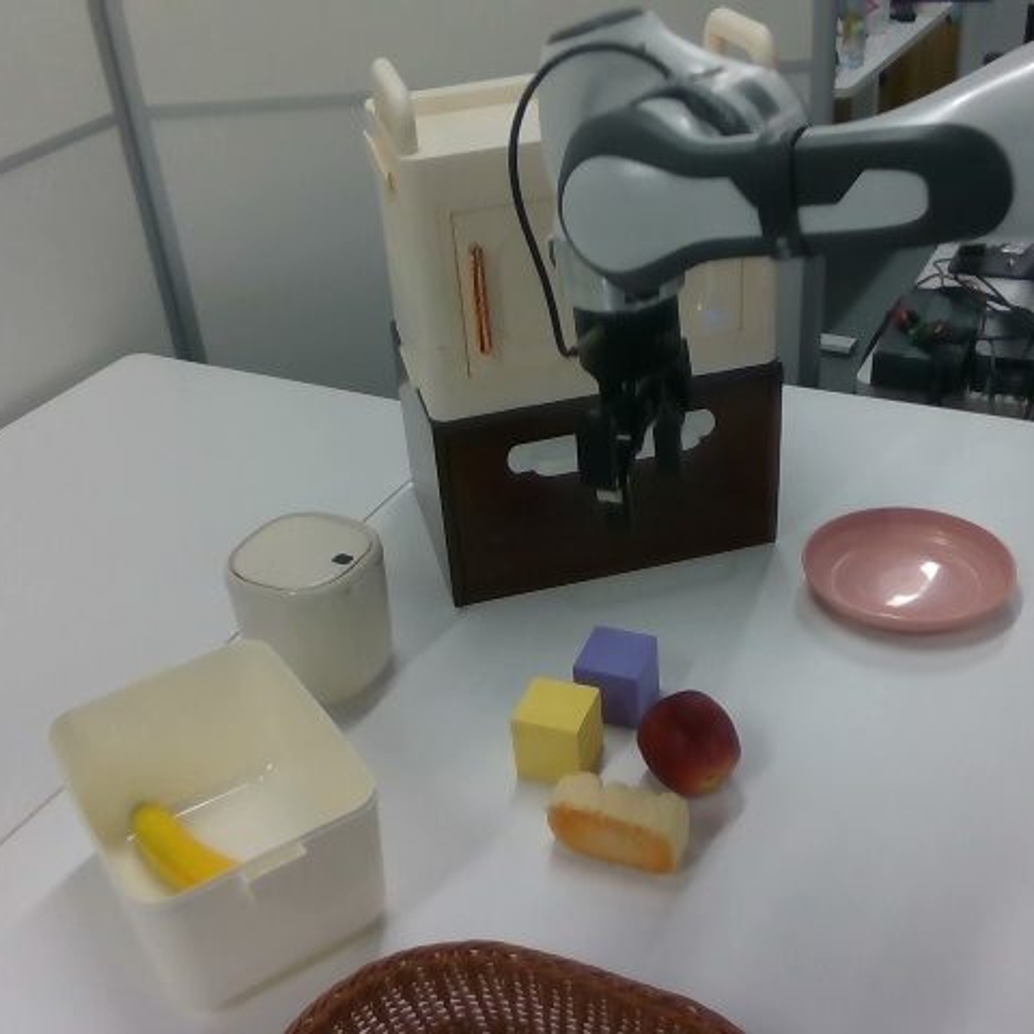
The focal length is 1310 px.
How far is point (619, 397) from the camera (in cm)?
93.2
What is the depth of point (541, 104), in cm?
85.6
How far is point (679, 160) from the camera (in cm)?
71.4
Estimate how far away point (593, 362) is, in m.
0.933
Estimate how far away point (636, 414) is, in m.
0.948
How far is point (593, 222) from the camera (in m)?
0.749
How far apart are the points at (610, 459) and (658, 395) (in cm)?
8.3
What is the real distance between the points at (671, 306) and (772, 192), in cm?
22.6
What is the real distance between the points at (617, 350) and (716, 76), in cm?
19.9
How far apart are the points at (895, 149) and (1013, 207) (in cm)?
6.5
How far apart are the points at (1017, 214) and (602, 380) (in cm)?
34.2
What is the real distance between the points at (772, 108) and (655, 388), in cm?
24.1
